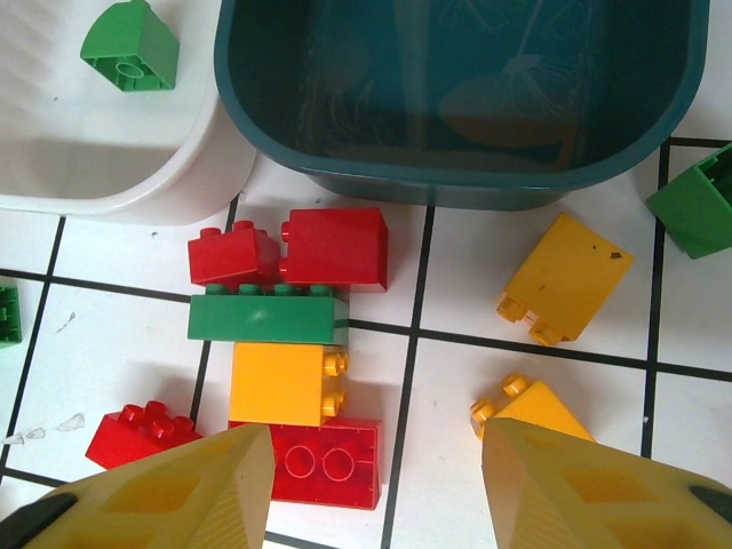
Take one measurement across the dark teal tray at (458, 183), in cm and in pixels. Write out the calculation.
Actual size ~ 15.2 cm
Edge pixels: (224, 105), (690, 105)
Apparent size = 690 - 224 = 466 px
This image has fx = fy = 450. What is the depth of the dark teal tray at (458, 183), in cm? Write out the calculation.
Distance from the camera = focal length * actual size / apparent size = 450 * 15.2 / 466 = 14.7 cm
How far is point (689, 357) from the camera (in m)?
0.18
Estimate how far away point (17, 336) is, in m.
0.24
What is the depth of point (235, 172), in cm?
20.5
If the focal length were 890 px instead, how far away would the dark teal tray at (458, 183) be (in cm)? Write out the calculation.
Distance from the camera = focal length * actual size / apparent size = 890 * 15.2 / 466 = 29.0 cm
